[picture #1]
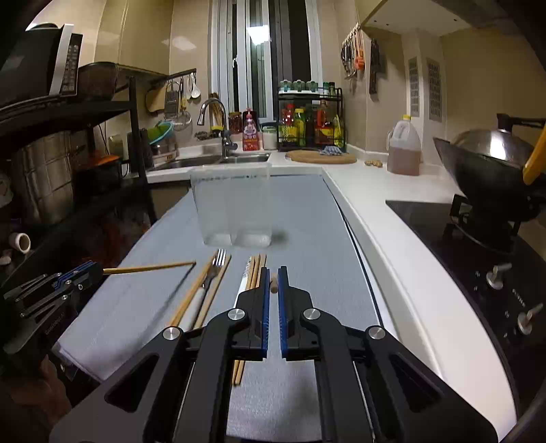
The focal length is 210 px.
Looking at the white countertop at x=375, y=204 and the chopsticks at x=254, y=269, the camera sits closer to the chopsticks.
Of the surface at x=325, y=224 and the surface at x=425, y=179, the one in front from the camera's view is the surface at x=325, y=224.
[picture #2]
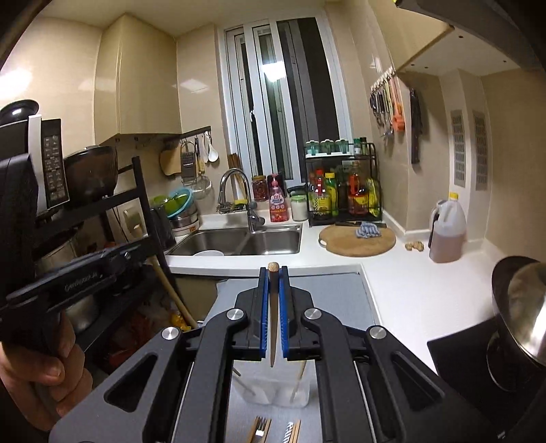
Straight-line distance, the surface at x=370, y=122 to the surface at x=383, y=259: 787 mm.
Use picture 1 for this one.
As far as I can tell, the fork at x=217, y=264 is 357 mm from the camera.
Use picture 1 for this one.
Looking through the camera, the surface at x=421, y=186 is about 586 mm away.
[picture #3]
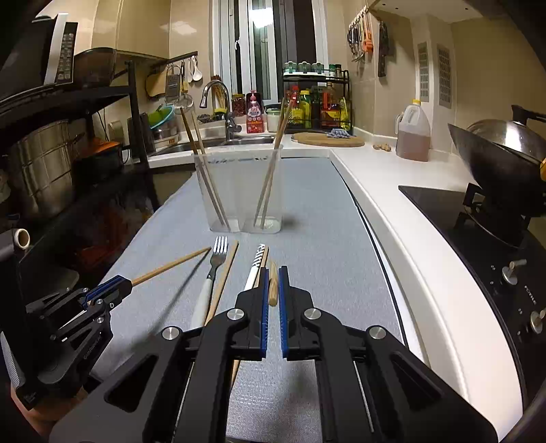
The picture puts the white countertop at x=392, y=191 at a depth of 402 mm.
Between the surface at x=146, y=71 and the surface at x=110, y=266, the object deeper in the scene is the surface at x=146, y=71.
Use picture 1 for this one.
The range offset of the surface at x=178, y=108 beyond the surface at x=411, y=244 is 930 mm.
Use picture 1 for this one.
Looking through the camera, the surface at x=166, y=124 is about 1116 mm away.
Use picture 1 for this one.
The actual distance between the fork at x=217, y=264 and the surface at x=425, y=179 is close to 828 mm.
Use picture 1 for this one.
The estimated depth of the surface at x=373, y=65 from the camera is 654 mm.
